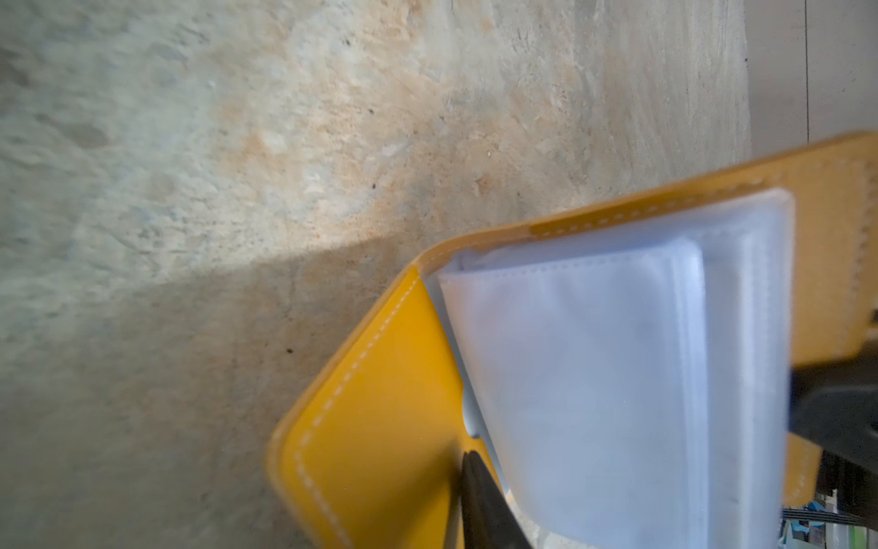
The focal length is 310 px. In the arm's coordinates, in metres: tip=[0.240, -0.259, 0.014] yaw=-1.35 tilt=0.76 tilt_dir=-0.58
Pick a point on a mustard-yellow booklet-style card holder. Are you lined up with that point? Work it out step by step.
Mustard-yellow booklet-style card holder: pixel (398, 460)
Spot straight below the gripper: (420, 470)
Offset right in the picture: about -0.019 m
Offset up in the picture: about 0.016 m
Picture right, in the arm's axes = (cos(yaw), sin(yaw)) = (cos(-1.35), sin(-1.35)) = (0.219, -0.976)
Picture up, in the arm's axes = (-sin(yaw), cos(yaw)) = (0.976, 0.219)
Move = offset right * picture right + offset up * picture up = -0.019 * (0.219, -0.976) + 0.016 * (0.976, 0.219) = (0.011, 0.022) m
Goal = tip + move = (0.240, -0.259) + (0.011, 0.022) = (0.251, -0.237) m
Distance to move = sqrt(0.011^2 + 0.022^2) = 0.025 m
Lined up (within 0.02 m)? 0.025 >= 0.02, so no
